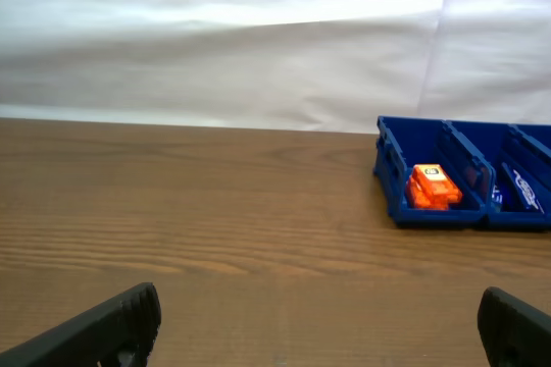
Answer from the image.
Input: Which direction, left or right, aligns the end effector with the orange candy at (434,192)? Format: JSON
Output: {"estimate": "right"}
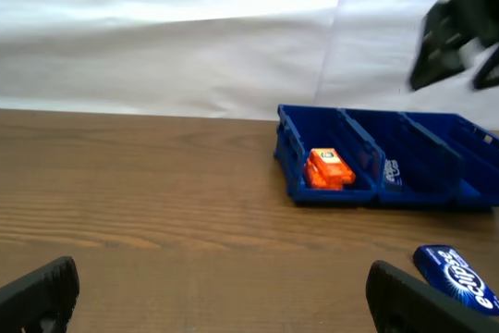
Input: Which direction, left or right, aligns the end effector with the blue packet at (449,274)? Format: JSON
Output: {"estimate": "right"}
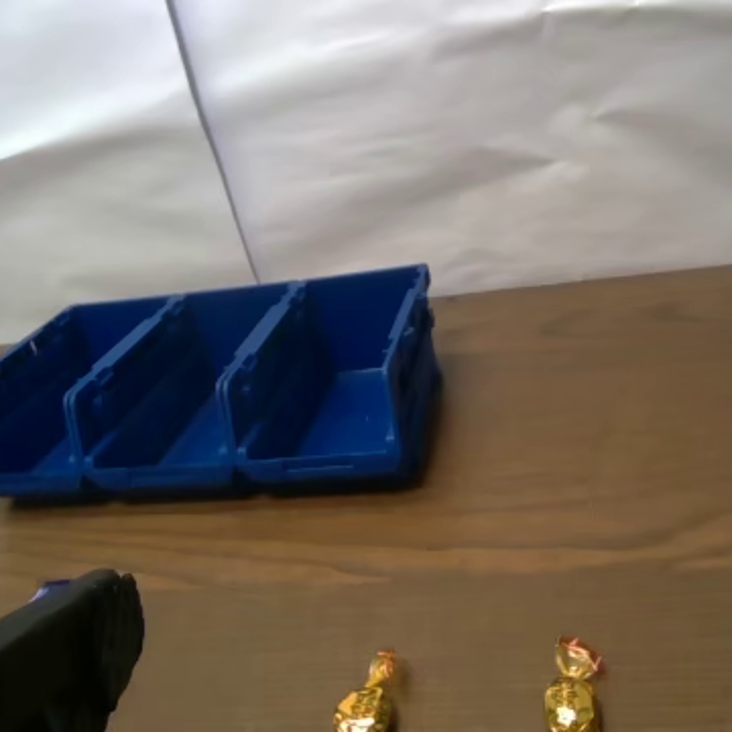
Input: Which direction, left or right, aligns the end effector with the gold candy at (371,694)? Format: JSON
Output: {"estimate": "left"}
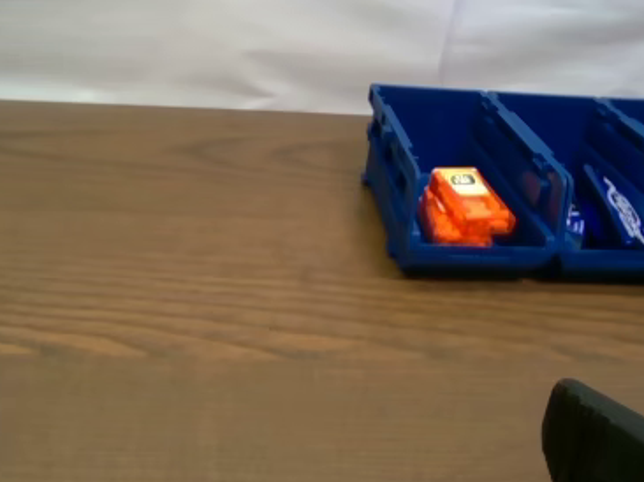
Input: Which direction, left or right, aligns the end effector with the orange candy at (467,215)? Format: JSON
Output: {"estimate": "right"}
